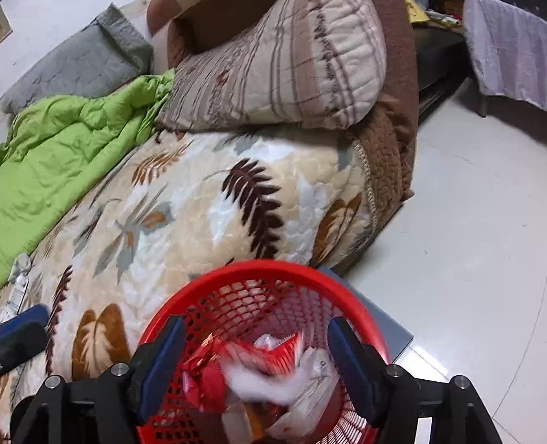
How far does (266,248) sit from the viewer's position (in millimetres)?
290

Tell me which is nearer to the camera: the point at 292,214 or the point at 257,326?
the point at 257,326

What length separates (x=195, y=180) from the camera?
35.1 centimetres

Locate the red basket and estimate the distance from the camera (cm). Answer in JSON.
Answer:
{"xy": [220, 282], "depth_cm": 21.5}

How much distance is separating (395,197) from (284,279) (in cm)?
32.3

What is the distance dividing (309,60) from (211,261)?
269 mm

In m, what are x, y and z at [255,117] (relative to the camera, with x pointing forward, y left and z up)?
(0.356, 0.025, 0.159)

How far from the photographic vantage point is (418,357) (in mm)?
446

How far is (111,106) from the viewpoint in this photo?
0.55m

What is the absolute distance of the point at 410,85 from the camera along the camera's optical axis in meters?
0.41

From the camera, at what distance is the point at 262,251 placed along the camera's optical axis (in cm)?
28.8

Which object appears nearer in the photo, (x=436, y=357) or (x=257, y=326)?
(x=257, y=326)

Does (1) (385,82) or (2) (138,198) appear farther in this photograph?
(2) (138,198)

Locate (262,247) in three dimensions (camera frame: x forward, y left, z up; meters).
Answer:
(0.287, 0.012, -0.029)

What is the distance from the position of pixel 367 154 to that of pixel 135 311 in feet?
1.21

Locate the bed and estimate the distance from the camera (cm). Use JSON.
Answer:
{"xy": [187, 225], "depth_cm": 29.0}

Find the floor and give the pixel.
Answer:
(485, 237)

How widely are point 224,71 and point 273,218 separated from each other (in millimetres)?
353

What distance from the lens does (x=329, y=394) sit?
232 millimetres

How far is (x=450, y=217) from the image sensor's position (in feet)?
2.16
